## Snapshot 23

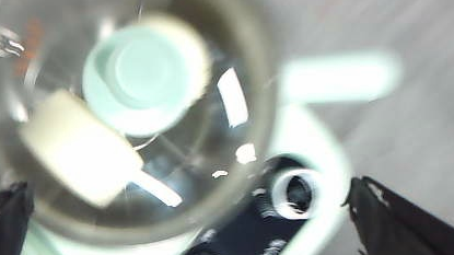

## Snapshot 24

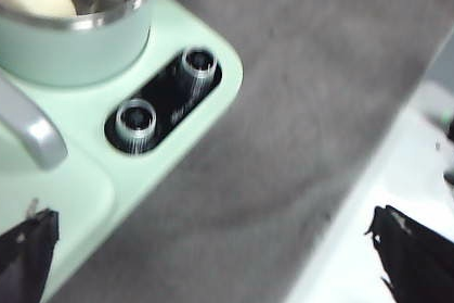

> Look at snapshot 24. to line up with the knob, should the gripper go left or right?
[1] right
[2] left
[2] left
